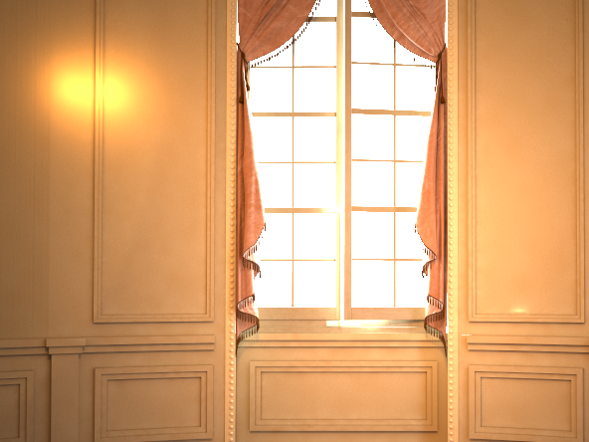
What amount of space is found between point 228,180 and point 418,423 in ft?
6.38

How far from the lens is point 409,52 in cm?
570

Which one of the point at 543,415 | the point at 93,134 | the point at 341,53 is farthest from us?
the point at 341,53

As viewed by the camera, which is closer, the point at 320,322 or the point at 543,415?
the point at 543,415

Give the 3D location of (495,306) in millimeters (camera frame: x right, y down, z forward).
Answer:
(1215, 512, 5223)

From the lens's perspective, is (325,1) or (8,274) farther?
(325,1)

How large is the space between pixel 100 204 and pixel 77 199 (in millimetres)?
135

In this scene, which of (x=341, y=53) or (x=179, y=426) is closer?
(x=179, y=426)

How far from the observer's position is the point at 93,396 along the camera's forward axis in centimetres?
526

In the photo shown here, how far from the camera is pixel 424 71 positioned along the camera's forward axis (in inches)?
224

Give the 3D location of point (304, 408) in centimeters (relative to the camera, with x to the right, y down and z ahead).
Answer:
(7, 120, 564)

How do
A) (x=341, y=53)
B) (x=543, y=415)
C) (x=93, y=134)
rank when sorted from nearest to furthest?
(x=543, y=415)
(x=93, y=134)
(x=341, y=53)

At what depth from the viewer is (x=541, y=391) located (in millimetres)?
5065

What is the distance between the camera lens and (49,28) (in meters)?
5.33

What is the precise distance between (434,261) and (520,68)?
1278 millimetres

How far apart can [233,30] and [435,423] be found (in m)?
2.77

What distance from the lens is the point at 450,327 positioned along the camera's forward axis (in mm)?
5307

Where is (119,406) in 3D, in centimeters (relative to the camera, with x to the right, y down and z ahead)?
(-103, 110, 530)

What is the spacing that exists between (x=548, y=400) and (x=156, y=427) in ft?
7.69

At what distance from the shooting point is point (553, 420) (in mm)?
5020

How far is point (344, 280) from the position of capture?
5540 millimetres

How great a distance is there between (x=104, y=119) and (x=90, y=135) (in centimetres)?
13

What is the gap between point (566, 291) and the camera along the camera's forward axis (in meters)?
5.04
